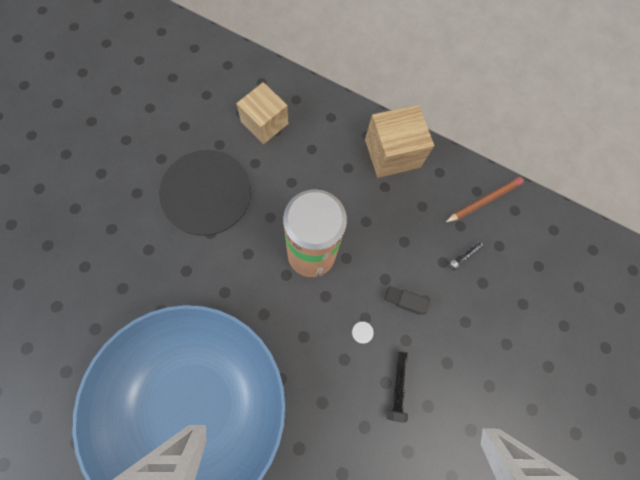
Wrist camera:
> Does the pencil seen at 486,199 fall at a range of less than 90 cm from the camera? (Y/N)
Y
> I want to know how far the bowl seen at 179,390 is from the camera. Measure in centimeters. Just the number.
44.9
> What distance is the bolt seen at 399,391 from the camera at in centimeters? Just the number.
44.9
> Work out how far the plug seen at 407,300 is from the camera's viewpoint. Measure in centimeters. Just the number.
46.8
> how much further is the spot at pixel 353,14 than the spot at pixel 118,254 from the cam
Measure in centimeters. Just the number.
95.3
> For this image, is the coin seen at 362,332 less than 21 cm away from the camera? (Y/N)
N
